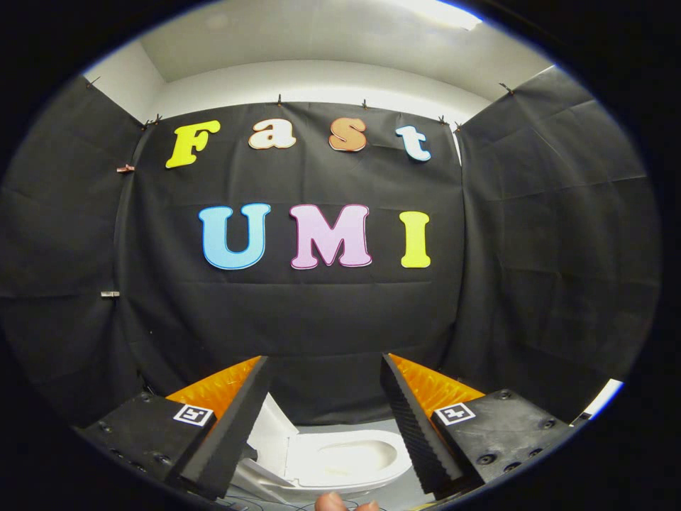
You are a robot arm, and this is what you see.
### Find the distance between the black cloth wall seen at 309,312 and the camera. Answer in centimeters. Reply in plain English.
96.8 cm.

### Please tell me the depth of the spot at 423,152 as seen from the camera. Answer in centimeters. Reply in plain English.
Depth: 116.5 cm.

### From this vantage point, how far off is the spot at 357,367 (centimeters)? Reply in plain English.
99.6 cm.

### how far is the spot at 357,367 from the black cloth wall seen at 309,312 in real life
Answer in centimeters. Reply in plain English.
I get 40.2 cm.

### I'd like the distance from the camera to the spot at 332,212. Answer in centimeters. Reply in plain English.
Maybe 104.0 cm.

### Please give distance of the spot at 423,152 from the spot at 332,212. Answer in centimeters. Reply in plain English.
~70.6 cm

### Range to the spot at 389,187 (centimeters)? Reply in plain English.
The depth is 110.6 cm.

